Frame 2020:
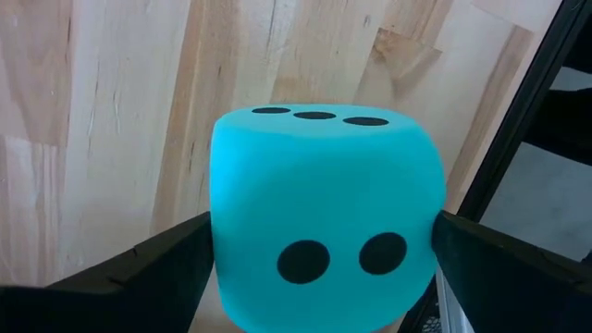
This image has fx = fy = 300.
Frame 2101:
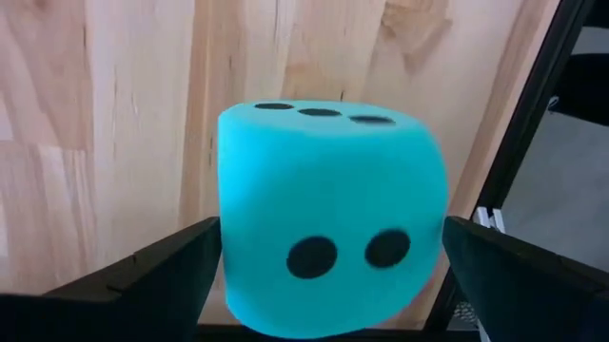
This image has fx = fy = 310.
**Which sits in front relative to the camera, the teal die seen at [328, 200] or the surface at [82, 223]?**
The teal die seen at [328, 200].

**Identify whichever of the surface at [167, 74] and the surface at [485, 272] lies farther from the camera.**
The surface at [167, 74].

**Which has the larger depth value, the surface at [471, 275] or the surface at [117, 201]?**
The surface at [117, 201].

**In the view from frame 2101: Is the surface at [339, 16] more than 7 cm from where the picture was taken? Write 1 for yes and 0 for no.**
1

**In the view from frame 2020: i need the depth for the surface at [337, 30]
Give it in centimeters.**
14.3 cm.

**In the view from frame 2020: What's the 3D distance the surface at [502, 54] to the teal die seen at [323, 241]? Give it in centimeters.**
14.7 cm.

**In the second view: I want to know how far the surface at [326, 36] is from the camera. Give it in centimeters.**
15.1 cm.

